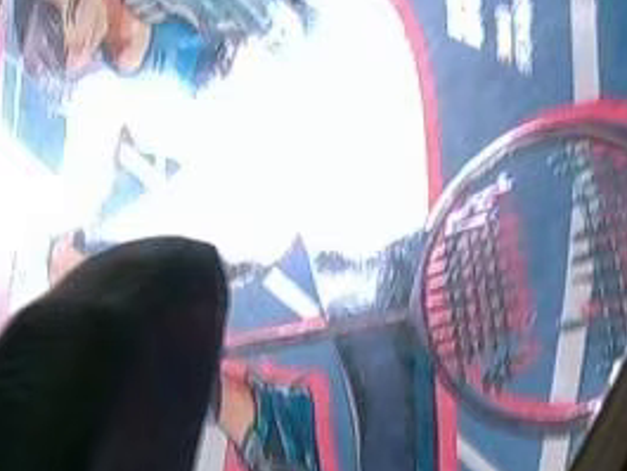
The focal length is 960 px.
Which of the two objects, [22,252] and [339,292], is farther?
[22,252]

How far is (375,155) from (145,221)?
0.233ft

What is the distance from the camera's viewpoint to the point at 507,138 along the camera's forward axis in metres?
0.135

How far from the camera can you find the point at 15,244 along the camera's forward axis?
262 millimetres

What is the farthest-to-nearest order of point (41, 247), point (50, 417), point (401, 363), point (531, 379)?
point (41, 247), point (401, 363), point (531, 379), point (50, 417)

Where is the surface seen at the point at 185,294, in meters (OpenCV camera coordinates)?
(-0.012, 0.005, 0.091)

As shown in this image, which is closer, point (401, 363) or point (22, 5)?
point (401, 363)

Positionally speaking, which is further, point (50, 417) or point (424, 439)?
point (424, 439)

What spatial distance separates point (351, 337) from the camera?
0.160 metres

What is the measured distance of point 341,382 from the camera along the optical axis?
0.162 m

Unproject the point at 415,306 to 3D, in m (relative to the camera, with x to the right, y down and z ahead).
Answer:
(0.016, 0.011, 0.149)

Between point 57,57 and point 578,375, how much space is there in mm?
166

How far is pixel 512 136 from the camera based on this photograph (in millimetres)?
134

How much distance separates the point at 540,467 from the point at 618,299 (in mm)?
27

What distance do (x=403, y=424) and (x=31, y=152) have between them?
0.143m

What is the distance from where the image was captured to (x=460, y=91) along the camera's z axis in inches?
5.59

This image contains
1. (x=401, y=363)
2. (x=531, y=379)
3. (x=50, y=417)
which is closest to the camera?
(x=50, y=417)

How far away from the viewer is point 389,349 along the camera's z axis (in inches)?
6.03

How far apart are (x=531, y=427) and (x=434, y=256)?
0.031 metres

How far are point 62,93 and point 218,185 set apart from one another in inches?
2.79

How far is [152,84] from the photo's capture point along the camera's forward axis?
20.9 cm

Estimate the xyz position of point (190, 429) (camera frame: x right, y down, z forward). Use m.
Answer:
(-0.012, 0.019, 0.094)

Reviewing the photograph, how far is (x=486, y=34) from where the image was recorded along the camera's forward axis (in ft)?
0.452
